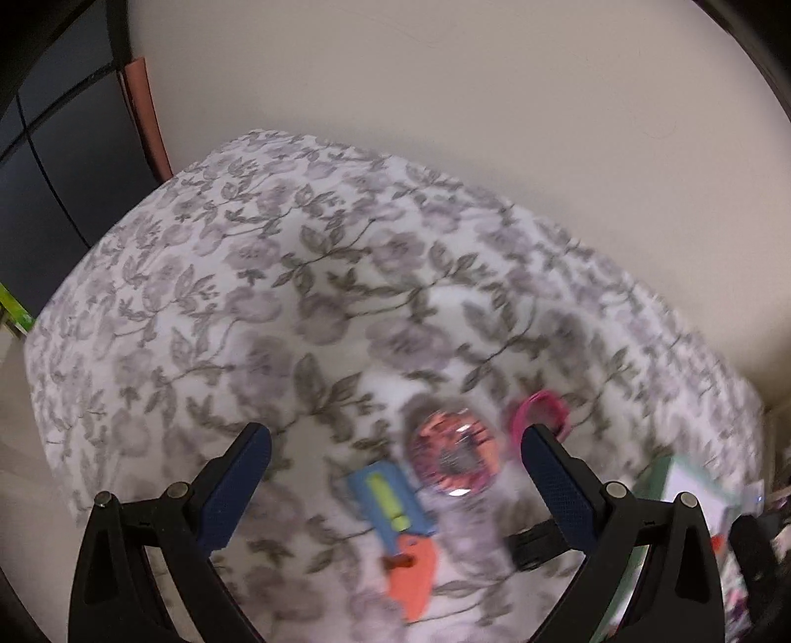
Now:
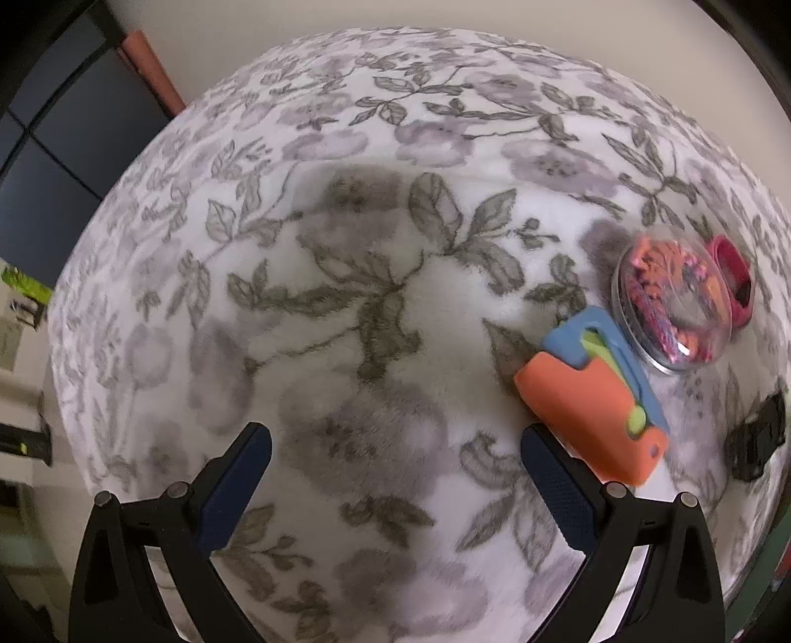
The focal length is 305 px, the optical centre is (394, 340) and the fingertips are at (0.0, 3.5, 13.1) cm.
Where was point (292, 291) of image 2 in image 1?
[226, 421]
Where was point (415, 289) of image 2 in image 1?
[290, 434]
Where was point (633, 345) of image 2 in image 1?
[422, 479]
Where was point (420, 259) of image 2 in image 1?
[296, 416]
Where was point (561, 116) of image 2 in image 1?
[430, 289]
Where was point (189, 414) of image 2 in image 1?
[162, 479]
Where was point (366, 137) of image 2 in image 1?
[280, 304]
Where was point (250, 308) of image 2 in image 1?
[201, 425]
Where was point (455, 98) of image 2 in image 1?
[352, 268]
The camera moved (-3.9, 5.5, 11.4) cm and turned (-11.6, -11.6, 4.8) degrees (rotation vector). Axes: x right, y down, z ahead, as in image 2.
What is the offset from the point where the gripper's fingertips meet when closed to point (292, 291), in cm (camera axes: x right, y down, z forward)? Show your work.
In image 1: (226, 421)
Lens distortion: too large to triangulate
Depth ≈ 14.7 cm
Right of the camera ≈ -5.1 cm
Down from the camera ≈ -2.5 cm
From the fingertips = (right, down, depth) − fingertips = (-5.1, -2.5, 14.7) − (0.0, 3.5, 13.1) = (-5.1, -6.0, 1.6) cm
Is that point where the fingertips would close? no
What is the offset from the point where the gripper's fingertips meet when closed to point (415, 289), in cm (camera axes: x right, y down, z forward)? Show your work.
In image 1: (290, 434)
Lens distortion: too large to triangulate
Depth ≈ 13.6 cm
Right of the camera = (x − centre x) × depth ÷ focal length = (415 − 394) × 13.6 ÷ 305 = 0.9 cm
Down from the camera = (y − centre y) × depth ÷ focal length = (289 − 340) × 13.6 ÷ 305 = -2.3 cm
From the fingertips = (right, down, depth) − fingertips = (0.9, -2.3, 13.6) − (0.0, 3.5, 13.1) = (0.9, -5.8, 0.5) cm
Is that point where the fingertips would close? no
